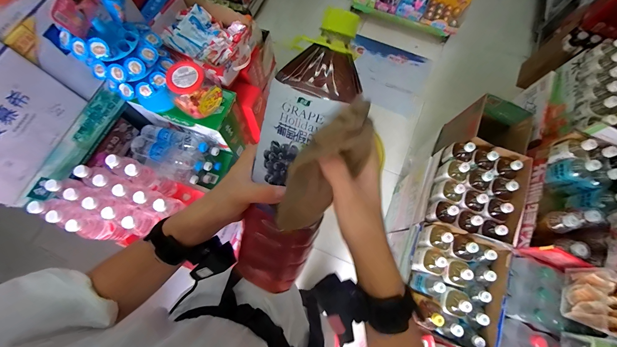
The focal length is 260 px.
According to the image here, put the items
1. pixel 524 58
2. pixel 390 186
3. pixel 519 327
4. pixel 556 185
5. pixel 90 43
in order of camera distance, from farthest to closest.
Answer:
pixel 524 58 > pixel 390 186 > pixel 556 185 > pixel 519 327 > pixel 90 43

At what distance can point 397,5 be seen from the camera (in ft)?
5.64

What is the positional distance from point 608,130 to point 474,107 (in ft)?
1.27

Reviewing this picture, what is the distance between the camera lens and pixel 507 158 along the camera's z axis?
940mm

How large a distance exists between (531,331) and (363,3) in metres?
1.91

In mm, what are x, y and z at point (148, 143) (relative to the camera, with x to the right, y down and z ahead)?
(-542, -102, 879)

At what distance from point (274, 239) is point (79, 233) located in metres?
0.77

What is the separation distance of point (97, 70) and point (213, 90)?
0.922 feet

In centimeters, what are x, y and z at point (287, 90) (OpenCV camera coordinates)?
(-1.7, -6.9, 21.5)

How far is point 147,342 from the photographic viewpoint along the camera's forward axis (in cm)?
27.4

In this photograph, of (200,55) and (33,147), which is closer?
(33,147)

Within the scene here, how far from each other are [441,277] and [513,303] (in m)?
0.20

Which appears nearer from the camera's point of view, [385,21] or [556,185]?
[556,185]

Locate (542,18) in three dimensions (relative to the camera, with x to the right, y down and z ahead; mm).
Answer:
(1649, -1097, 1827)

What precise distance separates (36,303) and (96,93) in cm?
71.3

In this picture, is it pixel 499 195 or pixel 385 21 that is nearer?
pixel 499 195

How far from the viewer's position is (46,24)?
2.048 feet

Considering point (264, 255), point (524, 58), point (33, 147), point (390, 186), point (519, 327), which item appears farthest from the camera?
point (524, 58)

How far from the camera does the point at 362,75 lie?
1.73m

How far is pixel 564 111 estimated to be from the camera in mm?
926

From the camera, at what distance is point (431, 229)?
2.912ft

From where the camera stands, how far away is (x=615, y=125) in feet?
2.57

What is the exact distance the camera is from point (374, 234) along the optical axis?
24.6cm
